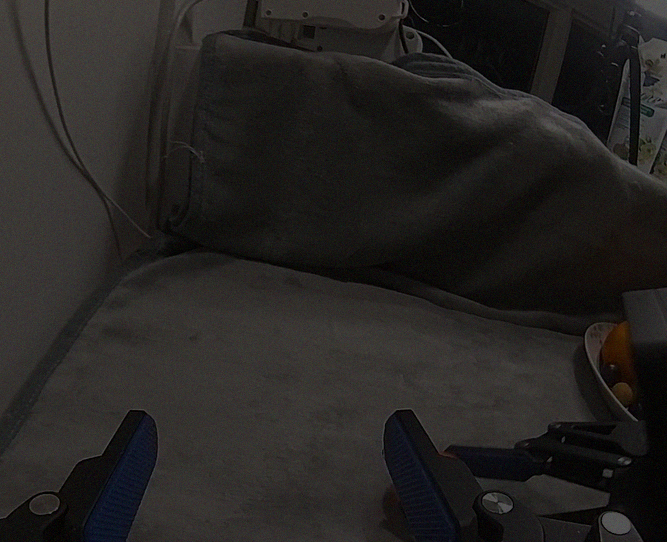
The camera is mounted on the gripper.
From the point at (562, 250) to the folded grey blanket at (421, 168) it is 17.2 centimeters.
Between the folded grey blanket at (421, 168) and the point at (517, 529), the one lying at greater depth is the folded grey blanket at (421, 168).
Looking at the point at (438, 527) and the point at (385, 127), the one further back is the point at (385, 127).
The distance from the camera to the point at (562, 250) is 39.3 centimeters.
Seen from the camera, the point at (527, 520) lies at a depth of 6.8 centimeters.
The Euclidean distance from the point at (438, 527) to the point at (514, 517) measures 1.6 centimeters.
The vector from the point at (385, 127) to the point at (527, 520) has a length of 32.2 centimeters.
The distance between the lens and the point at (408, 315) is 38.0 centimeters.
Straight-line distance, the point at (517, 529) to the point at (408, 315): 31.5 centimeters.
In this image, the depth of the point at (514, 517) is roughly 6.9 centimeters.
